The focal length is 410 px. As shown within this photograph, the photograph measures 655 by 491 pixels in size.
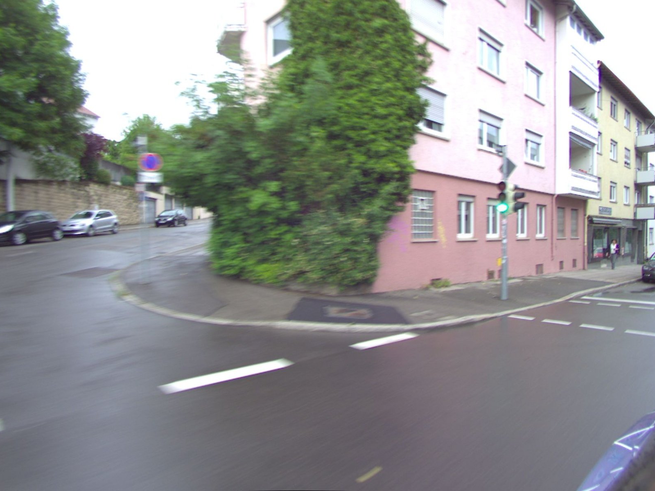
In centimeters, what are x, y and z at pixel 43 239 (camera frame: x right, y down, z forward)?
(-1399, -28, 1912)

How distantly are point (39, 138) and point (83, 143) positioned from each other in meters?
8.89

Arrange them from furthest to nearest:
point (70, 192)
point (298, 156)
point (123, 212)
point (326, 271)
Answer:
point (123, 212)
point (70, 192)
point (298, 156)
point (326, 271)

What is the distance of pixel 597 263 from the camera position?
25316 mm

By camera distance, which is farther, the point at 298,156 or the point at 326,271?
the point at 298,156

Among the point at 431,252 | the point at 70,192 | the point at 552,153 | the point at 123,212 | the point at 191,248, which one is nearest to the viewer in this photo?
the point at 431,252

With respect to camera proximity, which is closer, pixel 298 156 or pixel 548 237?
pixel 298 156

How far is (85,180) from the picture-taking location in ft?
95.6

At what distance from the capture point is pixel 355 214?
33.1 feet

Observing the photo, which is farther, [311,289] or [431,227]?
[431,227]

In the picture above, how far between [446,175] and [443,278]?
3.16 metres

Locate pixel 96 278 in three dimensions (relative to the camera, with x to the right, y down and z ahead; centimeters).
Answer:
(-579, 80, 982)

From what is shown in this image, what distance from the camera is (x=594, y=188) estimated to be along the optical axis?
73.0 feet

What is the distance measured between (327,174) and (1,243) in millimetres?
15719

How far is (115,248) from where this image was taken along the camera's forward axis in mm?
15575

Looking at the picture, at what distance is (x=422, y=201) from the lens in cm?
1246

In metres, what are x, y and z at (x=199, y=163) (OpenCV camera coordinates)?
(-3.13, -1.93, 9.73)

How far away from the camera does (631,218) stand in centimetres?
3124

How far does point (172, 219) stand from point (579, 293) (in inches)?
1121

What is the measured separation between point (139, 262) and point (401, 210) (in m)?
7.97

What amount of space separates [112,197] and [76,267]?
2416 cm

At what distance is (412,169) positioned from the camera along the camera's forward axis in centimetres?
1035

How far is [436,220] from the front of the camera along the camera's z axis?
13030 millimetres
